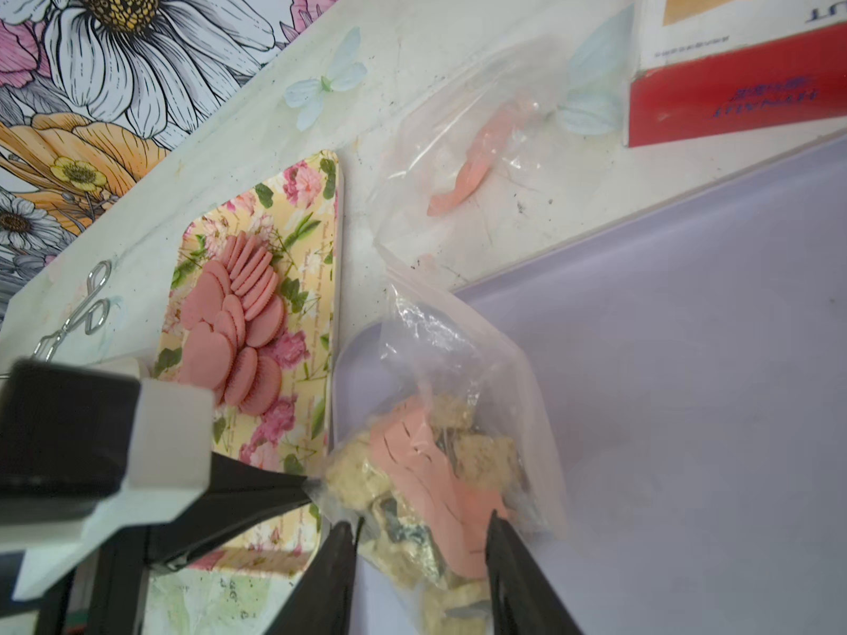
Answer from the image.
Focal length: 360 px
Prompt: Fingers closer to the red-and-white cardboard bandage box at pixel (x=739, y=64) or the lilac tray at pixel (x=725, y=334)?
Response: The lilac tray.

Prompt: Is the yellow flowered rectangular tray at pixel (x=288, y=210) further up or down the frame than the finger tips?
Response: Up.

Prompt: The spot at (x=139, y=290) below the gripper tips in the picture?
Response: No.

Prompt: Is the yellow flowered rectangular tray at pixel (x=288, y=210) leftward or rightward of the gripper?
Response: Left.

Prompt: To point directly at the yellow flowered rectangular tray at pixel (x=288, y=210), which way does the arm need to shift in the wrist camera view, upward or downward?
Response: Up.

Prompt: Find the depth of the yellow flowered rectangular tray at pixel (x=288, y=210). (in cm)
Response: 33.0 centimeters.

